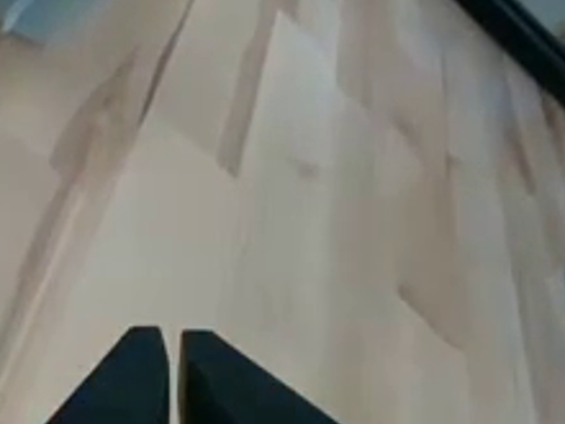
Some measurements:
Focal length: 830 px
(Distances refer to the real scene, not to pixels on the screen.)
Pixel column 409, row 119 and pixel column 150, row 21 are 18cm apart.
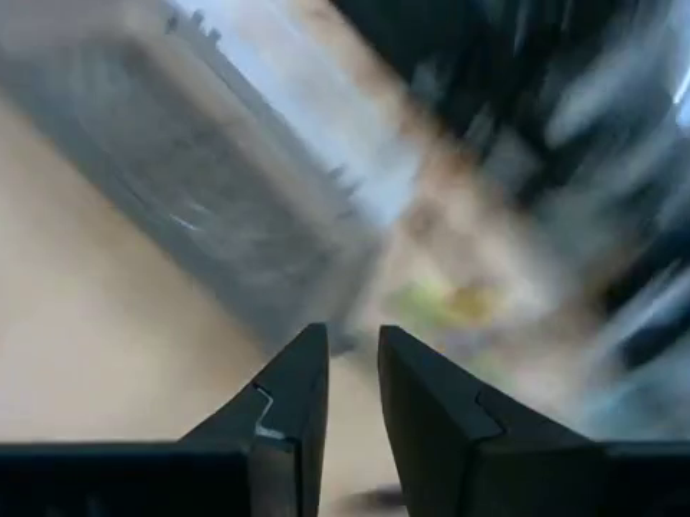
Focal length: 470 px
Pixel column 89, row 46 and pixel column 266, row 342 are 15cm apart.
